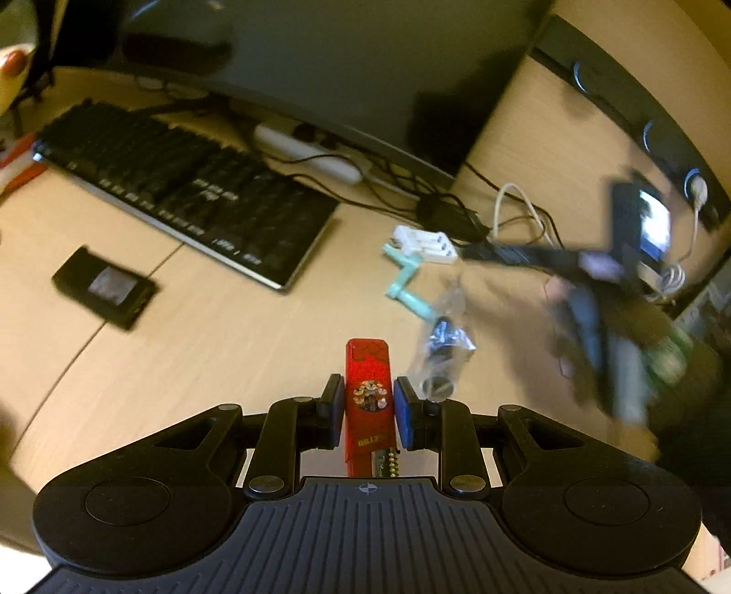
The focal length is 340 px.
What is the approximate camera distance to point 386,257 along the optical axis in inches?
15.76

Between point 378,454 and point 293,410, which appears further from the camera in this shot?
point 378,454

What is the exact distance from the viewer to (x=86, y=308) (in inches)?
8.06

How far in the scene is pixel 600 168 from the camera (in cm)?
43.1

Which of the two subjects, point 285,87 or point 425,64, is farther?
point 285,87

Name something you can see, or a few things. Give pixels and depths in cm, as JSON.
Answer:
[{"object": "red clip", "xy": [368, 388], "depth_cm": 14.2}, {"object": "bench", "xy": [219, 356], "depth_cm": 23.7}]

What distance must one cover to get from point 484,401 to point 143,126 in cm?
50.0

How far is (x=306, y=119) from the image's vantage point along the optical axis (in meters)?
0.366

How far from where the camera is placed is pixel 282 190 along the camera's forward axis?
1.082ft

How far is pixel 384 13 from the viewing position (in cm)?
27.5

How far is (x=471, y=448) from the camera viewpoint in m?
0.073

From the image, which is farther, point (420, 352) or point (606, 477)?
point (420, 352)

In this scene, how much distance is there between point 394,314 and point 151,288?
0.749ft

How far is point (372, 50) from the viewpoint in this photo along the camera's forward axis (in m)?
0.306

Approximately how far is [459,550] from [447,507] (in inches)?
0.45

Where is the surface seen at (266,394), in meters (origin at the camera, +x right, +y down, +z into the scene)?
(-0.071, 0.065, 0.233)

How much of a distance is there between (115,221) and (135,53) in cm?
30.1

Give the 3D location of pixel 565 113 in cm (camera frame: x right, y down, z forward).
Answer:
(30.6, -29.1, 39.7)
